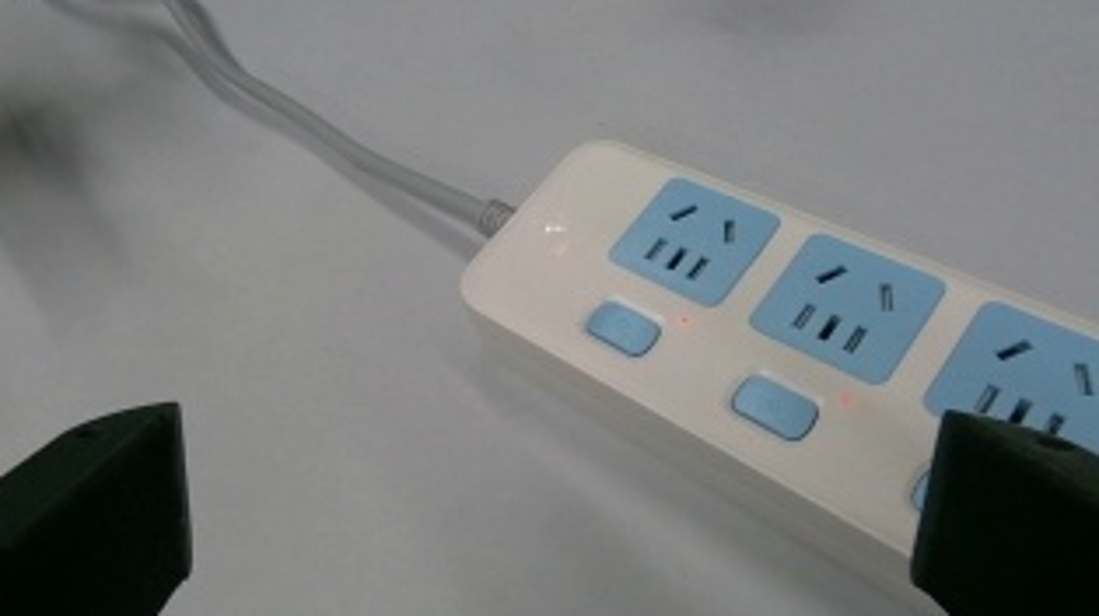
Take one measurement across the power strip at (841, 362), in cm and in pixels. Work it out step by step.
Physical size ≈ 7.4 cm
Opposite edges: (780, 523), (887, 245)
Size in the image = √((887 - 780)² + (523 - 245)²) = 298 px
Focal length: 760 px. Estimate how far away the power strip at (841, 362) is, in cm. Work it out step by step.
Distance = focal length × physical size / size in the image = 760 × 7.4 / 298 = 18.9 cm
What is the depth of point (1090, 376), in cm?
16.1
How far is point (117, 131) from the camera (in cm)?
35.2
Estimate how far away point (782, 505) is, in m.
0.174
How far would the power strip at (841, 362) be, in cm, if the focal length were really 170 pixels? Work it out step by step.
Distance = focal length × physical size / size in the image = 170 × 7.4 / 298 = 4.2 cm
